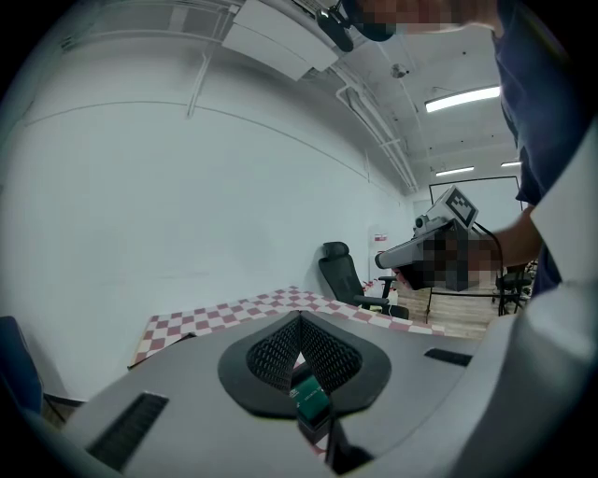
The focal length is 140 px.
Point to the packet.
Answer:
(308,397)

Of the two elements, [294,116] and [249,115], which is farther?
[294,116]

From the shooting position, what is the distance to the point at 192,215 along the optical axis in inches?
27.62

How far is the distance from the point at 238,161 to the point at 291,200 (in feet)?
1.718

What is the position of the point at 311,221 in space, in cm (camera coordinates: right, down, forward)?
(12.0, -17.3, 131.7)

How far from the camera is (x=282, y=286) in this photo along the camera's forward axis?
1.080m

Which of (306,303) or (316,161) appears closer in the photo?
(306,303)

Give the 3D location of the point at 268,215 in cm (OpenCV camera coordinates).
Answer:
(-22.6, -18.6, 103.3)

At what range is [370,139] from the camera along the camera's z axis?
104.53 inches

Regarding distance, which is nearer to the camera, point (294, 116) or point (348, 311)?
point (348, 311)

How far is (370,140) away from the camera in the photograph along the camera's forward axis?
268.8cm

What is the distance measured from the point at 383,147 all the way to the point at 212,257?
3067mm

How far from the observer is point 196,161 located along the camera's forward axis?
70.7cm

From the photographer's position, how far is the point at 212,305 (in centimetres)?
74.3

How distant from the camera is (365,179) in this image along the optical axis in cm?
220.8

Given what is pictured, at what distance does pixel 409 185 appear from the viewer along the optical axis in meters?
3.586

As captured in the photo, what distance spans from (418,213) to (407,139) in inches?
95.44

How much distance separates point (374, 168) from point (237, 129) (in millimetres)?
2729
